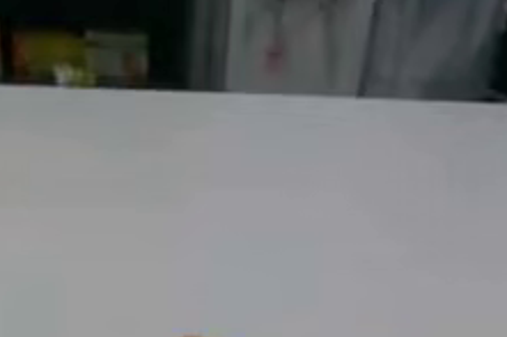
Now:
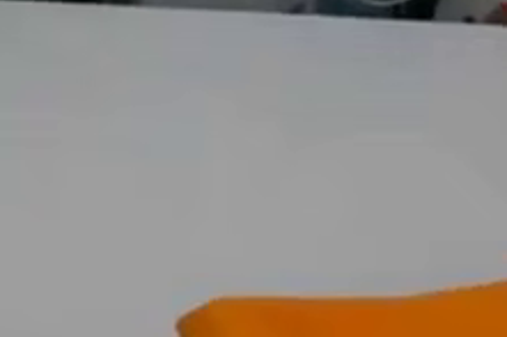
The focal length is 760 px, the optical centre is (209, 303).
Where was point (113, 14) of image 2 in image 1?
[111, 97]
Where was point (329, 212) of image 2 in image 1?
[259, 251]
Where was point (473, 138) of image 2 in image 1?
[449, 195]
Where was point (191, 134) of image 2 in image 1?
[144, 187]
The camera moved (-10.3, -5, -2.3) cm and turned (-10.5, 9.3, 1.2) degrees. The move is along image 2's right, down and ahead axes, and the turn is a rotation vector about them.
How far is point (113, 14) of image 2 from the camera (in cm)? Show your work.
Match in image 1: (111, 97)
Lens distortion: small
Corrected for the turn = (111, 97) rotated by (10.5, -9.3, -1.2) degrees = (-37, -70)
Disparity in x = -37 − 113 = -150 px
Pixels from centre = -37 − 209 = -246 px
Depth = (focal length × move right − pixels from centre × move ahead) ÷ disparity = (760 × (-10.3) − (-246) × (-2.3)) ÷ (-150) = (-7828 − 565.8) ÷ (-150) = -8393.8 ÷ (-150) = 56.0 cm
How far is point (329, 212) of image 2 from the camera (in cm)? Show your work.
Match in image 1: (259, 251)
Lens distortion: small
Corrected for the turn = (259, 251) rotated by (10.5, -9.3, -1.2) degrees = (132, 107)
Disparity in x = 132 − 329 = -197 px
Pixels from centre = 132 − 209 = -77 px
Depth = (focal length × move right − pixels from centre × move ahead) ÷ disparity = (760 × (-10.3) − (-77) × (-2.3)) ÷ (-197) = (-7828 − 177.1) ÷ (-197) = -8005.1 ÷ (-197) = 40.6 cm
